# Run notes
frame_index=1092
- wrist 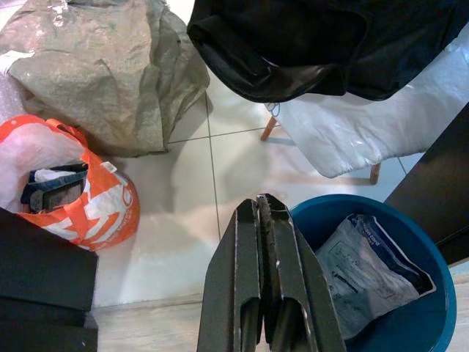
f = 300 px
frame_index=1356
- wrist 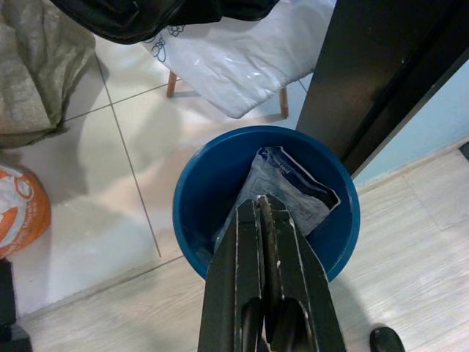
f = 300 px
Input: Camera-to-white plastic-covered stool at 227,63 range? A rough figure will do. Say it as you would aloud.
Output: Sixty centimetres
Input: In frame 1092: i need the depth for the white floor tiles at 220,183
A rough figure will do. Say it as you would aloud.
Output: Ninety-two centimetres
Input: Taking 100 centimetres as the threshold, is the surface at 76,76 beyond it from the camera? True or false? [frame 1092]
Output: False
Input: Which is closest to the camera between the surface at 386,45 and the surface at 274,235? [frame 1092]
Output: The surface at 274,235
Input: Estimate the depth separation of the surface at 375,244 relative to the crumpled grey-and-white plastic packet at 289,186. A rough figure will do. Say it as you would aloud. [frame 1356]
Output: Sixteen centimetres
